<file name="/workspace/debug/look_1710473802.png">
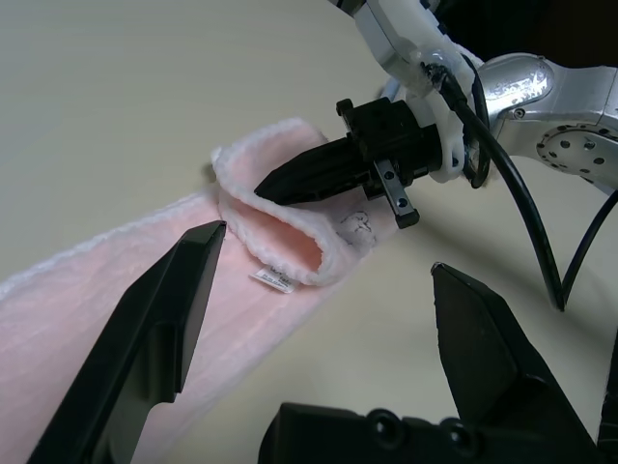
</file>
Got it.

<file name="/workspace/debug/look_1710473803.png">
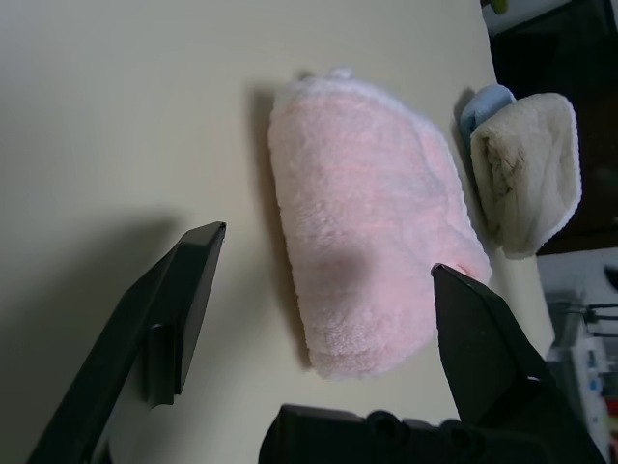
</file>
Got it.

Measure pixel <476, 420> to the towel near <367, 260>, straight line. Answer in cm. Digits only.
8.6
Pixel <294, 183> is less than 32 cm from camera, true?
Yes.
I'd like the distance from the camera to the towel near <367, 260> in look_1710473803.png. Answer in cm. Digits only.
16.9
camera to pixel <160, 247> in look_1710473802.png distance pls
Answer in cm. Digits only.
24.8
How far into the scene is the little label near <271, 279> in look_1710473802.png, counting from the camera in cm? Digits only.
25.3
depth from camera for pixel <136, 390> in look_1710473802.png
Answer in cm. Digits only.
7.1
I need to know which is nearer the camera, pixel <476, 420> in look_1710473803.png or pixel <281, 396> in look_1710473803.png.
pixel <476, 420> in look_1710473803.png
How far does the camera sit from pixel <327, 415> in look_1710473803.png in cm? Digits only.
6.1
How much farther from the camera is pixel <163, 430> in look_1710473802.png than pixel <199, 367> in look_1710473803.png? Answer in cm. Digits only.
4.7
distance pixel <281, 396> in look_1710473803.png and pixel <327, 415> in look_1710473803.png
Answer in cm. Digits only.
11.1
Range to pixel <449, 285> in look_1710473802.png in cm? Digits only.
11.5
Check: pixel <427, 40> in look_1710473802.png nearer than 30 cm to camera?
Yes.
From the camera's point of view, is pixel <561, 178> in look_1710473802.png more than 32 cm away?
Yes.
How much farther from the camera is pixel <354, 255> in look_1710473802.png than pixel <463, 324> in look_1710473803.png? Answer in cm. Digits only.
18.2
